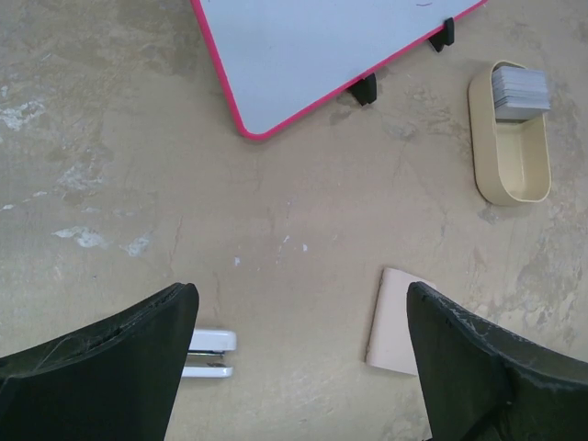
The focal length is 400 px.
What's the distance to the spot at pixel (587, 62) from the camera position? 65.1 cm
What depth would a depth sensor at the camera report for the spot at pixel (20, 108)? 32.8 cm
Estimate the camera's range to the spot at pixel (503, 124). 53.4 cm
What distance separates the spot at pixel (366, 169) from the spot at pixel (296, 245)? 12.3 cm
What's the distance from my viewpoint to the spot at pixel (296, 245)? 40.0 cm
which one closer to camera, the spot at pixel (437, 332) or the spot at pixel (230, 130)? The spot at pixel (437, 332)
distance camera the spot at pixel (366, 169) 44.4 cm
